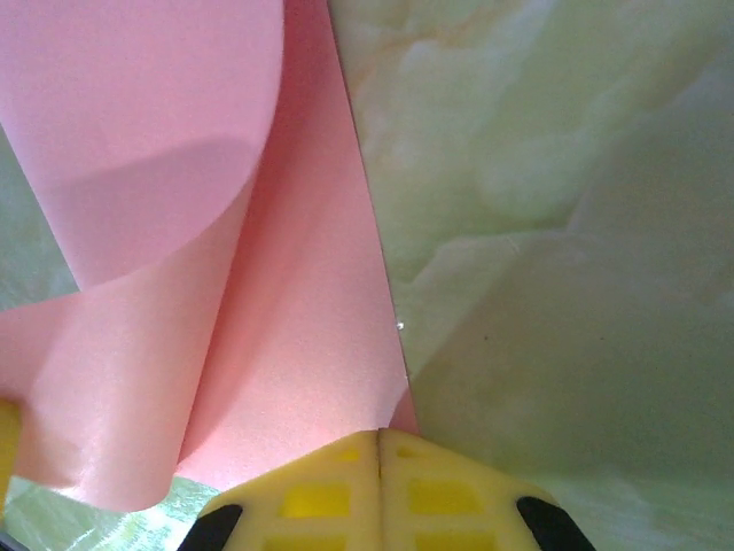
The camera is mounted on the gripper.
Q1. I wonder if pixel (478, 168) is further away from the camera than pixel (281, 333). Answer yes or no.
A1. no

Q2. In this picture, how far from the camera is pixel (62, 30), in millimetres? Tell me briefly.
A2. 93mm from the camera.

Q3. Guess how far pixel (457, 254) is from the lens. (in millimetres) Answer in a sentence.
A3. The camera is 70mm from pixel (457, 254).

